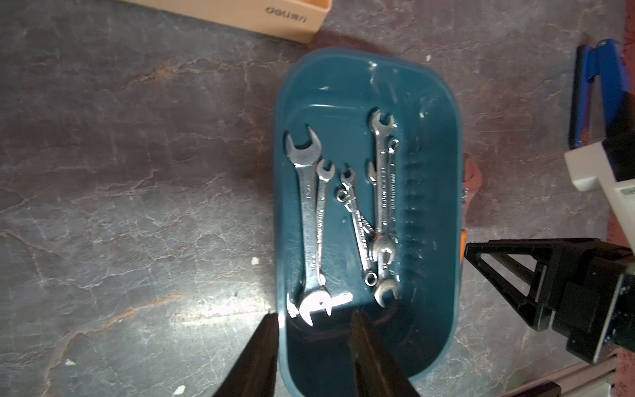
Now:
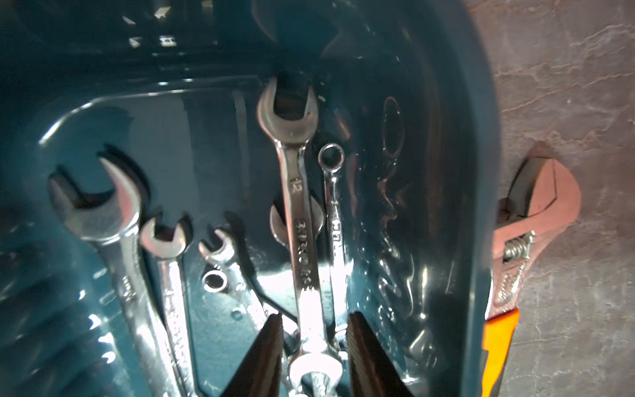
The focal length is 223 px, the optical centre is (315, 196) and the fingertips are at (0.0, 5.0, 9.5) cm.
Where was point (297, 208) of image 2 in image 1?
[382, 162]
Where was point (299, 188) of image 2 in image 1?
[384, 153]
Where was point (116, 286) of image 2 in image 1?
[301, 190]
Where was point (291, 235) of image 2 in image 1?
[379, 175]
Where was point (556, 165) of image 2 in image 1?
[472, 161]
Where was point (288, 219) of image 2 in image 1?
[377, 167]
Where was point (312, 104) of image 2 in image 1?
[392, 120]
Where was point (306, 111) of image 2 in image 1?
[391, 122]
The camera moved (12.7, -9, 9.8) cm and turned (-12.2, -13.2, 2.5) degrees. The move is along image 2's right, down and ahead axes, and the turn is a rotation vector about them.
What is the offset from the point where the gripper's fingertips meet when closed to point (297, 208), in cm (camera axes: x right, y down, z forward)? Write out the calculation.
Same point in image 1: (382, 162)
Lens distortion: small
Without the rotation = (382, 162) rotated by (12.2, 13.2, -2.5) degrees = (447, 99)
Shift in x = 447 - 297 = 150 px
Pixels from centre = 447 - 315 = 132 px
Depth = (focal length * move right - pixels from centre * move ahead) / shift = (223 * 12.7 - 132 * 9.8) / 150 = (2832.1 - 1293.6) / 150 = 1538.5 / 150 = 10.3 cm
Right of the camera = (x - centre x) * depth / focal length = (297 - 315) * 10.3 / 223 = -0.8 cm
Down from the camera = (y - centre y) * depth / focal length = (208 - 196) * 10.3 / 223 = 0.6 cm
Offset = (right, down, depth) - fingertips = (-0.8, 0.6, 10.3) - (0.0, 5.0, 9.5) = (-0.8, -4.4, 0.8) cm
If I closed now, would that point be between the fingertips? no
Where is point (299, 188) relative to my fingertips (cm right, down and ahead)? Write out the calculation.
Same point in image 1: (384, 153)
Lens distortion: small
Without the rotation = (384, 153) rotated by (12.2, 13.2, -2.5) degrees = (450, 88)
Shift in x = 450 - 299 = 151 px
Pixels from centre = 450 - 315 = 135 px
Depth = (focal length * move right - pixels from centre * move ahead) / shift = (223 * 12.7 - 135 * 9.8) / 151 = (2832.1 - 1323) / 151 = 1509.1 / 151 = 10.0 cm
Right of the camera = (x - centre x) * depth / focal length = (299 - 315) * 10.0 / 223 = -0.7 cm
Down from the camera = (y - centre y) * depth / focal length = (188 - 196) * 10.0 / 223 = -0.4 cm
Offset = (right, down, depth) - fingertips = (-0.7, -0.4, 10.0) - (0.0, 5.0, 9.5) = (-0.7, -5.4, 0.5) cm
If I closed now, would that point be between the fingertips? no
